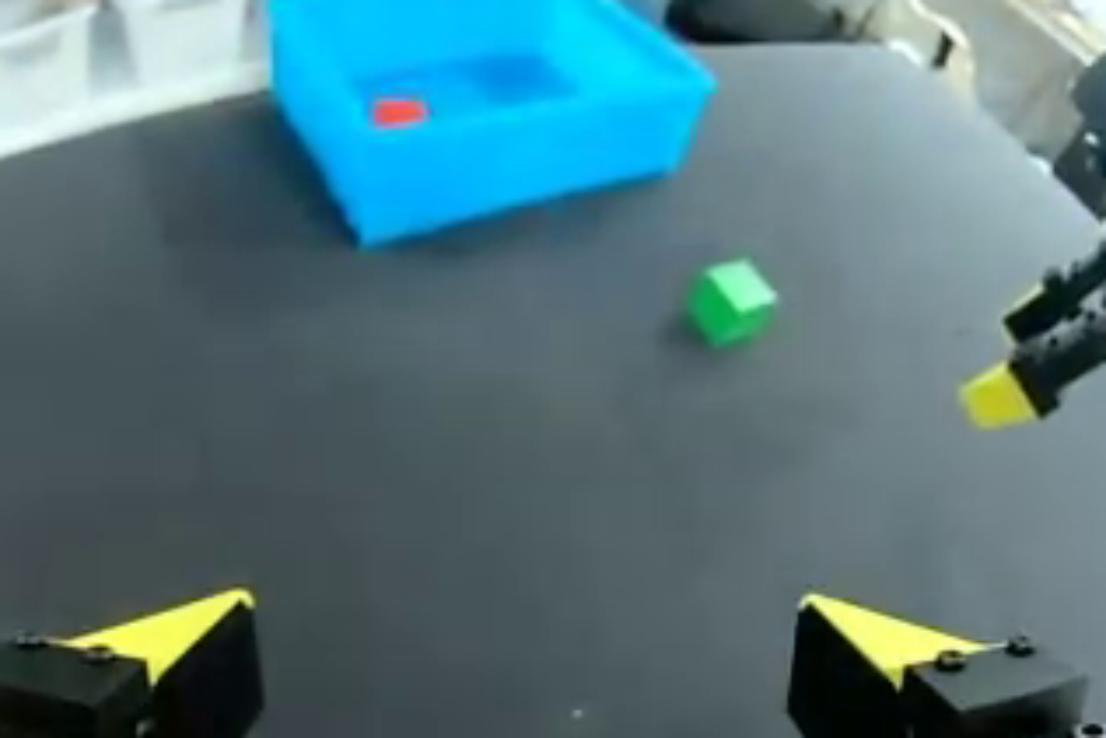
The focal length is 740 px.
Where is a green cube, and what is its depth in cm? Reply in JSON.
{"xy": [729, 302], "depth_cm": 36.1}
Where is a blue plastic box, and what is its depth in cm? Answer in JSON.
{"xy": [530, 148], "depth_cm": 38.2}
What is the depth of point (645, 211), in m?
0.439
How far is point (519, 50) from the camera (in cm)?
52.4
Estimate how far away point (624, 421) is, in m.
0.332
